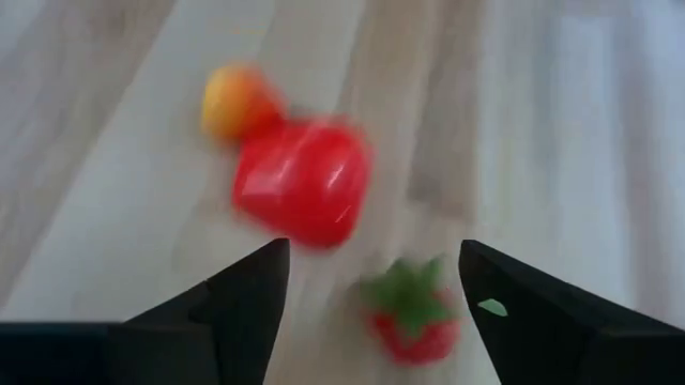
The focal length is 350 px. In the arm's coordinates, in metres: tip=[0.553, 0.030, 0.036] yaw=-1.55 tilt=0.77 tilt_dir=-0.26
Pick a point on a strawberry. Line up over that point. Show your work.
Strawberry: pixel (412, 313)
Spot straight below the gripper: (342, 273)
Offset right in the image: about 0.023 m
Offset up in the image: about -0.016 m
Image right, in the arm's axes = (cos(yaw), sin(yaw)) = (cos(-1.55), sin(-1.55)) = (0.021, -1.000)
Image up, in the arm's axes = (-sin(yaw), cos(yaw)) = (1.000, 0.021)
Move = offset right * image right + offset up * image up = 0.023 * (0.021, -1.000) + (-0.016) * (1.000, 0.021) = (-0.016, -0.023) m
Target = tip + move = (0.553, 0.030) + (-0.016, -0.023) = (0.537, 0.007) m
Length of the move = sqrt((-0.016)^2 + (-0.023)^2) = 0.028 m
Lined up already (within 0.02 m)? 0.028 >= 0.02, so no
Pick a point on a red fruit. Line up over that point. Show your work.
Red fruit: pixel (300, 183)
Spot straight below the gripper: (342, 273)
Offset right in the image: about -0.022 m
Offset up in the image: about 0.029 m
Image right, in the arm's axes = (cos(yaw), sin(yaw)) = (cos(-1.55), sin(-1.55)) = (0.021, -1.000)
Image up, in the arm's axes = (-sin(yaw), cos(yaw)) = (1.000, 0.021)
Move = offset right * image right + offset up * image up = -0.022 * (0.021, -1.000) + 0.029 * (1.000, 0.021) = (0.029, 0.023) m
Target = tip + move = (0.553, 0.030) + (0.029, 0.023) = (0.582, 0.053) m
Length of the move = sqrt(0.029^2 + 0.023^2) = 0.037 m
Lined up already (within 0.02 m)? 0.037 >= 0.02, so no
